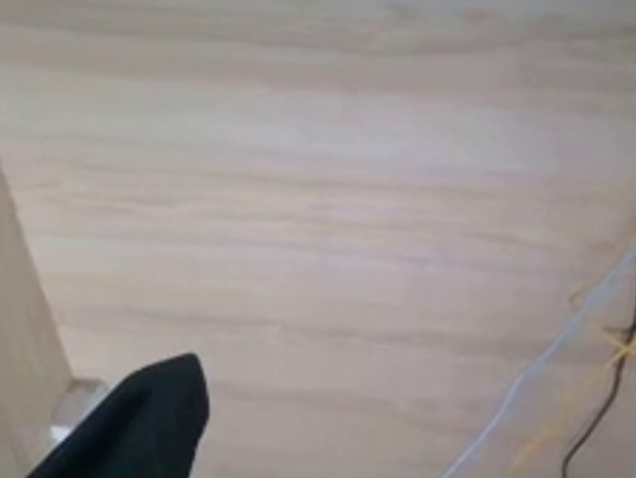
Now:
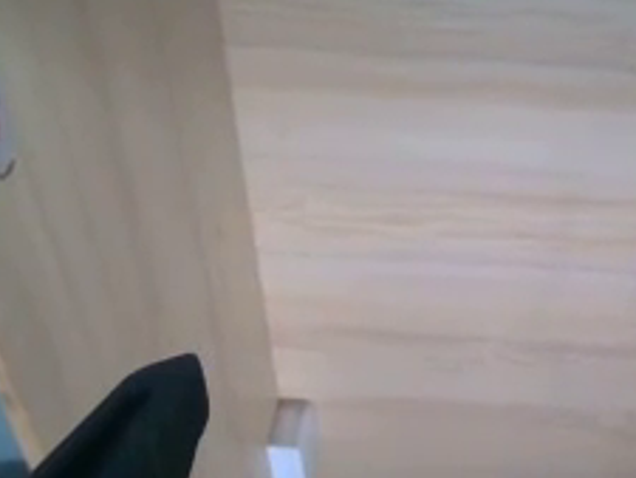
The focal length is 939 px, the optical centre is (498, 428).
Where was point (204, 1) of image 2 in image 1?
out of view
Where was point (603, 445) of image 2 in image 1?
[406, 432]
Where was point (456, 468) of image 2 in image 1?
[264, 450]
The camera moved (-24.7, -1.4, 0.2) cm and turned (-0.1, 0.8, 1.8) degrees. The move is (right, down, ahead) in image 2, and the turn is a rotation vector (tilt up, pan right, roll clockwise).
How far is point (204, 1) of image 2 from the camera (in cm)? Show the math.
In image 1: out of view, so can't triangulate
Depth by eye ≈ 68.7 cm
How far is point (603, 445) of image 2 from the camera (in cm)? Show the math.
In image 1: (406, 432)
Lens distortion: small
Corrected for the turn = (406, 432) rotated by (0.1, -0.8, -1.8) degrees = (393, 433)
Disparity in x = 393 - 603 = -210 px
Pixels from centre = 393 - 498 = -105 px
Depth = (focal length · move right - pixels from centre · move ahead) / disparity = (939 · (-24.7) - (-105) · 0.2) / (-210) = (-23193.3 - (-21)) / (-210) = -23172.3 / (-210) = 110.3 cm
